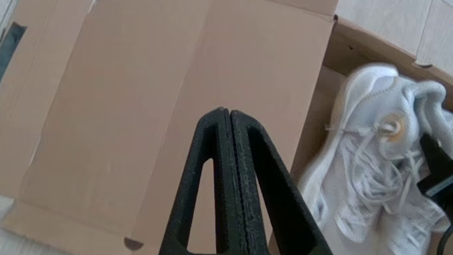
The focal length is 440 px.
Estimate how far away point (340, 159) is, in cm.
59.8
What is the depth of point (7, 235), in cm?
55.3
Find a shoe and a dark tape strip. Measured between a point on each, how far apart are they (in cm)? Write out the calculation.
Shoe: at (352, 179), depth ≈ 59.5 cm
Dark tape strip: at (13, 35), depth ≈ 55.1 cm
Gap across the image ≈ 48.5 cm
Depth gap = 59.5 - 55.1 = 4.4 cm
Straight-line distance = √(gap across the image² + depth gap²) = √(48.5² + 4.4²) = 48.7 cm
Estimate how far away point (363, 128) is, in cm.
58.2
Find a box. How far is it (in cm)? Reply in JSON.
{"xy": [162, 32], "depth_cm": 55.0}
